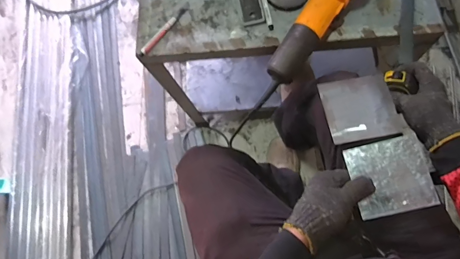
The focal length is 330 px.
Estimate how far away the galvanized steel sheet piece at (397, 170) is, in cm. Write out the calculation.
Edge pixels: (351, 177), (426, 154)
Real size across the view ≈ 11.5 cm
Size in the image = sqrt((426 - 351)^2 + (177 - 154)^2) = 78 px
Distance from the camera = focal length * real size / size in the image = 330 * 11.5 / 78 = 48.7 cm
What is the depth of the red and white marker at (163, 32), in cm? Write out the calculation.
Edge pixels: (188, 5), (140, 55)
Real size across the view ≈ 14.1 cm
Size in the image = sqrt((188 - 140)^2 + (55 - 5)^2) = 69 px
Distance from the camera = focal length * real size / size in the image = 330 * 14.1 / 69 = 67.4 cm
